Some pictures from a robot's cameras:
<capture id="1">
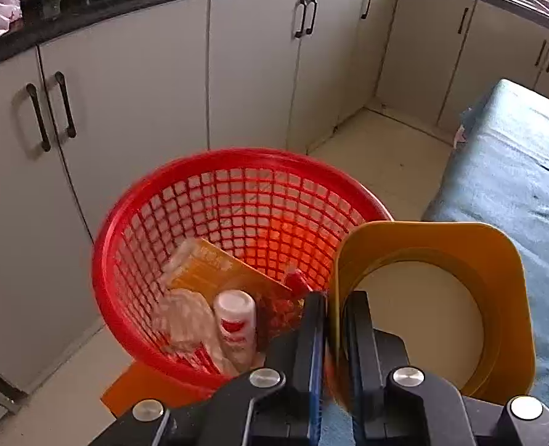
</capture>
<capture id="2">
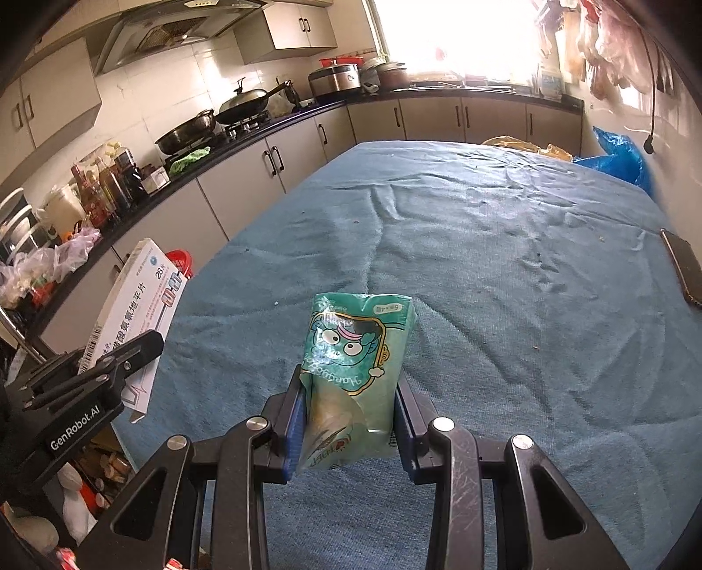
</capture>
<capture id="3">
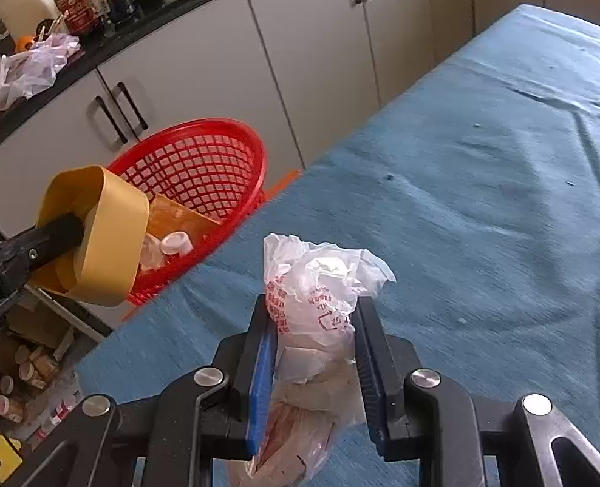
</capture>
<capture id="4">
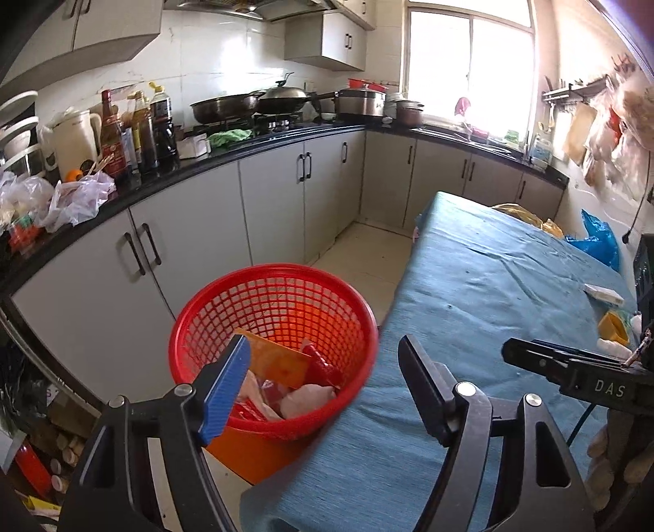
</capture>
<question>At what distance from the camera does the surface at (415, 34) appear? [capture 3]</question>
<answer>It's 1184 mm away.</answer>
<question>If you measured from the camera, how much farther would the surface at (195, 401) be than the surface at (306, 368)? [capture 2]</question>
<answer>It's 70 mm deeper.</answer>
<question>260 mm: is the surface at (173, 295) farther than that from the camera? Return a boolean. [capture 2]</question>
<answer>False</answer>
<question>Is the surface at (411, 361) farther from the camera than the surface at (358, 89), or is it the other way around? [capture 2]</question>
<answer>Probably the surface at (358, 89).</answer>
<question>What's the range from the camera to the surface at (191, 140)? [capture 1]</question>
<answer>Maybe 910 mm.</answer>
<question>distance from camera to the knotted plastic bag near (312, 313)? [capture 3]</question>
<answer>Estimated at 105 mm.</answer>
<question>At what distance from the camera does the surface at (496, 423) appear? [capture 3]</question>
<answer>65 mm, roughly.</answer>
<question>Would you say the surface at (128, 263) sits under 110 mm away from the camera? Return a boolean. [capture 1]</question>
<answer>False</answer>
